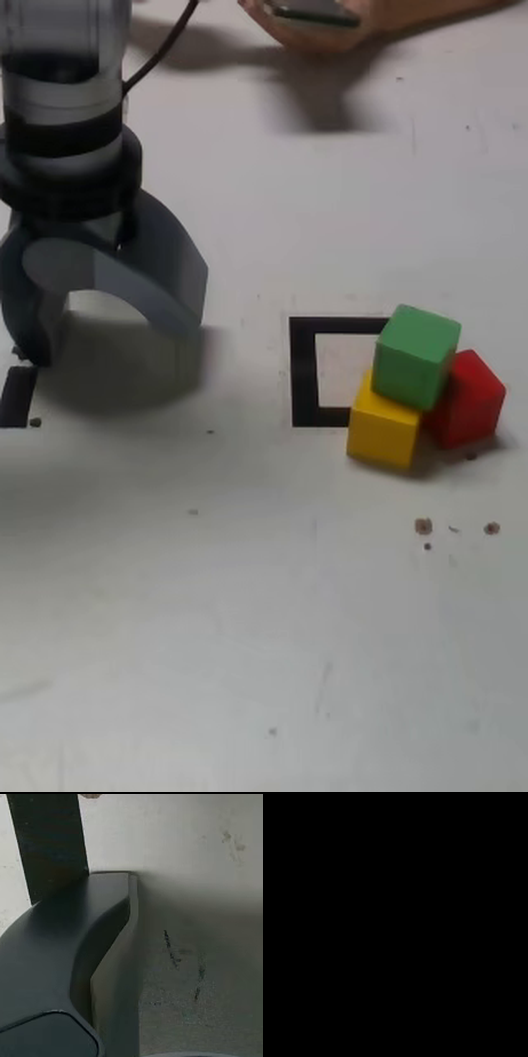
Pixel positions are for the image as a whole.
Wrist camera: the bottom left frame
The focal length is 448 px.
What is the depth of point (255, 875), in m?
0.126
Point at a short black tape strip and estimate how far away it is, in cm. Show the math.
Location: (45, 819)
Edges: (14, 825), (80, 816)
Size in the image = sqrt((80 - 14)^2 + (825 - 816)^2) = 67 px
True size: about 1.9 cm
Distance = focal length * true size / size in the image = 448 * 1.9 / 67 = 12.7 cm
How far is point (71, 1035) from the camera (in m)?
0.071
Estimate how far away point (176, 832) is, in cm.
12.1
